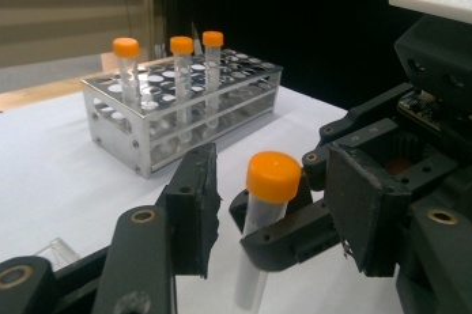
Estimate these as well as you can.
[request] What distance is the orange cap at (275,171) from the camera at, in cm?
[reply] It's about 11 cm away.
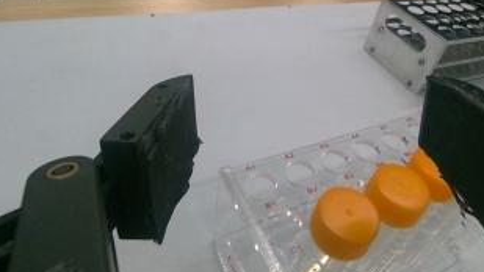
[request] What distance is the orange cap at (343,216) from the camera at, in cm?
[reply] It's about 11 cm away.
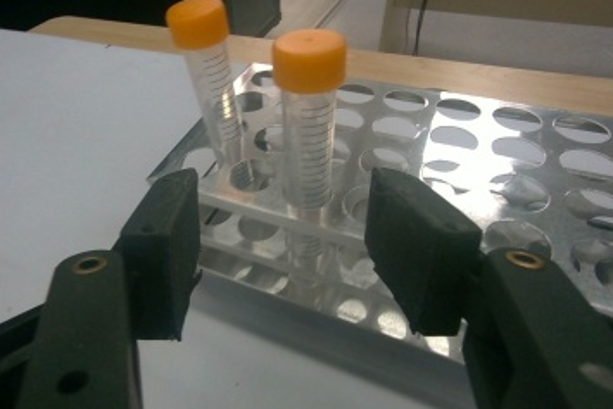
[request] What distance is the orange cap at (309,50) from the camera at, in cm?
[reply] It's about 10 cm away.
